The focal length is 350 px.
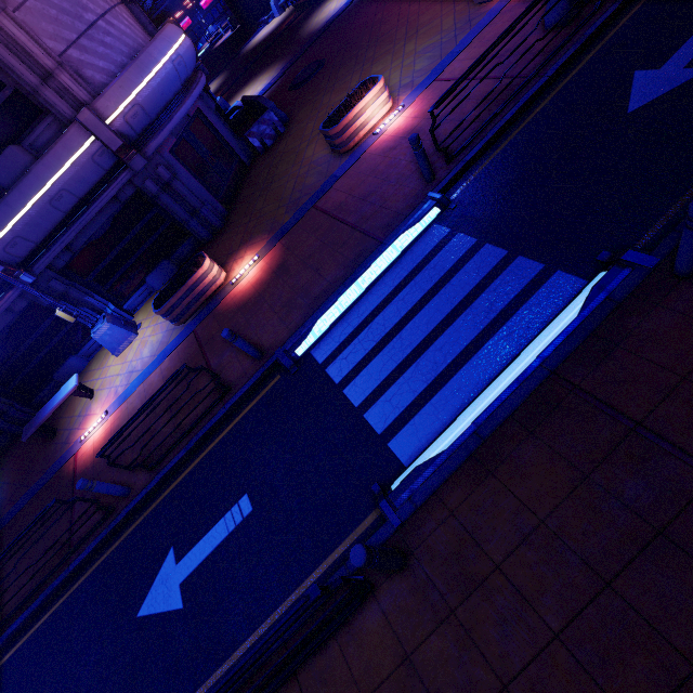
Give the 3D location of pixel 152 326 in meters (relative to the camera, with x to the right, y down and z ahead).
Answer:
(-6.60, -0.68, 11.76)

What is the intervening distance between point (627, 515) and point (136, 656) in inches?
303

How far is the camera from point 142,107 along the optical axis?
9.70m

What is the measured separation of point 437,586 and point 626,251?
4.98 metres

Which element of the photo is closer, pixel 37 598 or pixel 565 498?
pixel 565 498

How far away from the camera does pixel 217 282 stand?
34.1 feet

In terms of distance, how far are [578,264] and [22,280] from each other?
14.0m

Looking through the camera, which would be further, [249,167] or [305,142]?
[249,167]

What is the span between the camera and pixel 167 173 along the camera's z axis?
11164mm

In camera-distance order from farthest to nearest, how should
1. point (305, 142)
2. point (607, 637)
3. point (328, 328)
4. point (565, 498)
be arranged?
1. point (305, 142)
2. point (328, 328)
3. point (565, 498)
4. point (607, 637)

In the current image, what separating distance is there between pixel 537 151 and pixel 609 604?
731 cm

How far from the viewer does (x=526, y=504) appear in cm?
396

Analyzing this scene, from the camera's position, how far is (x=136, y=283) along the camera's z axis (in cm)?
1289

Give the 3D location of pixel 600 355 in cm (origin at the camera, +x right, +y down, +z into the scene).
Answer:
(315, 11, 430)

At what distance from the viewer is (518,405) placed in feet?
14.8

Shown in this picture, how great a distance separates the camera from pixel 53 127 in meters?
9.63

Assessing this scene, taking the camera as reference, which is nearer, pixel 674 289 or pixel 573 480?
pixel 573 480

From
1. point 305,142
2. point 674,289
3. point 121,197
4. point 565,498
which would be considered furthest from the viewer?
point 305,142

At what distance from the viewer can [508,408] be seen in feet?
15.0

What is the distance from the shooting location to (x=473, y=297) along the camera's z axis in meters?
5.92

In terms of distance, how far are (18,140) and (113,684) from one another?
42.5ft

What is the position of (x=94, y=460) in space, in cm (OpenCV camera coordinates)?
(-682, 310, 939)

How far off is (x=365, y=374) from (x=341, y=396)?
0.60m
